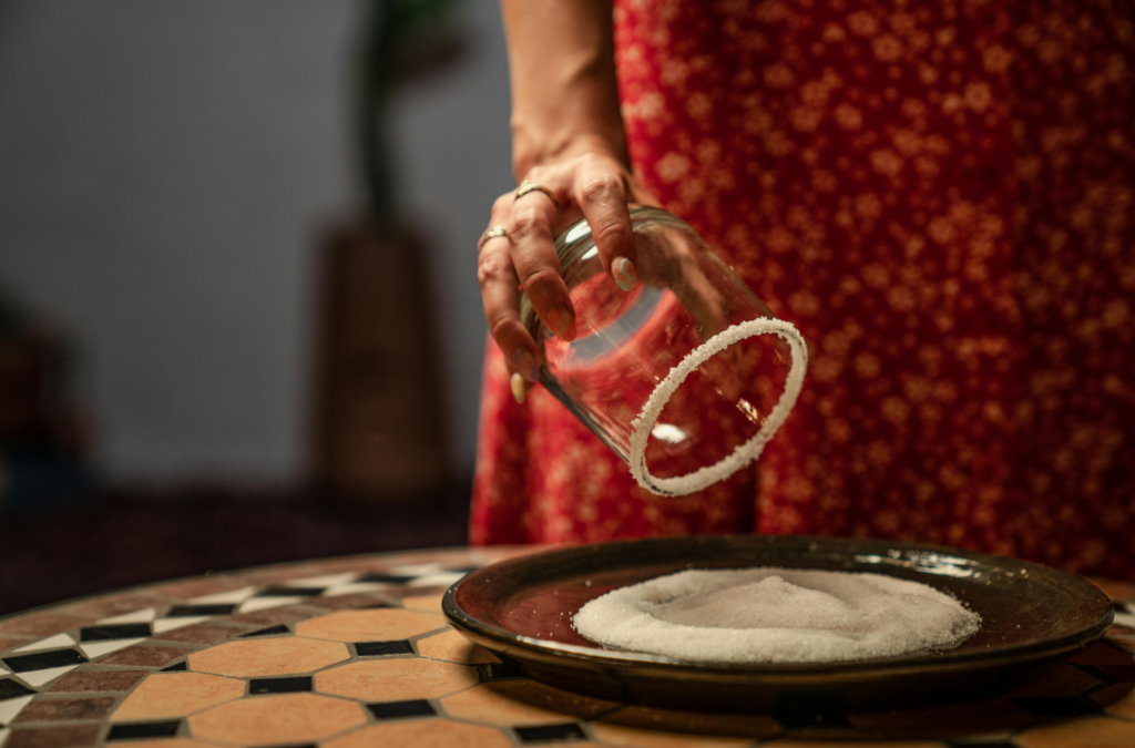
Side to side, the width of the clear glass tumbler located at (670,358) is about 0.083 meters.
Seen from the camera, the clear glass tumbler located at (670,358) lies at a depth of 0.541 meters.
